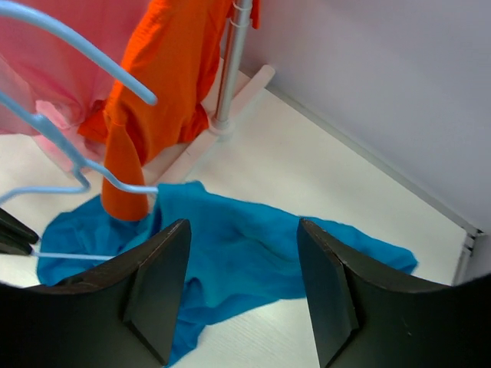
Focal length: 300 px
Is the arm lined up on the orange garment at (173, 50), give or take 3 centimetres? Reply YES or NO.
NO.
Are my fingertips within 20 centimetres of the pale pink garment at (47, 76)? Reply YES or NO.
NO.
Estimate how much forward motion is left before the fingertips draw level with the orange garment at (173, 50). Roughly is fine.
21 centimetres.
